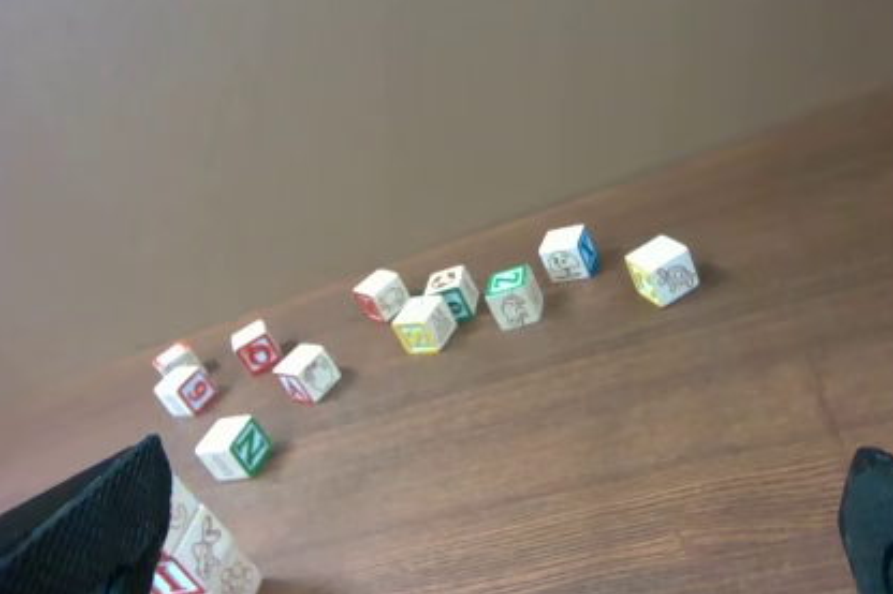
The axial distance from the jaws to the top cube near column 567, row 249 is 37 cm.
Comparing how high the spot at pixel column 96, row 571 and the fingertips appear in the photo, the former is lower.
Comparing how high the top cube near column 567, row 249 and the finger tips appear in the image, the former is higher.
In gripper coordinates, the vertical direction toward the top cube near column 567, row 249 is down.
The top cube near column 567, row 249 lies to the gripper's right.
